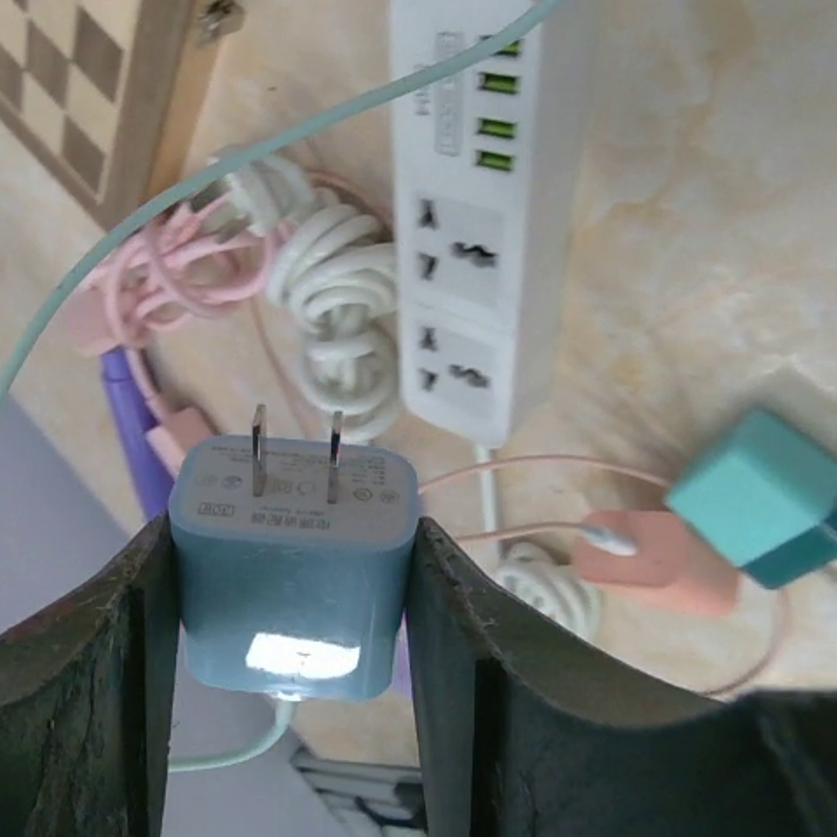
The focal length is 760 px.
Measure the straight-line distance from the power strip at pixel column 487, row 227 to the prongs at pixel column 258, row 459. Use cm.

13.8 cm.

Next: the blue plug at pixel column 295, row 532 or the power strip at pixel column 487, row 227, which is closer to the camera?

The blue plug.

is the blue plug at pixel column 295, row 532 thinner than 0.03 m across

Nope.

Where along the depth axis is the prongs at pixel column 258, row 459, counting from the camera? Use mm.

131 mm.

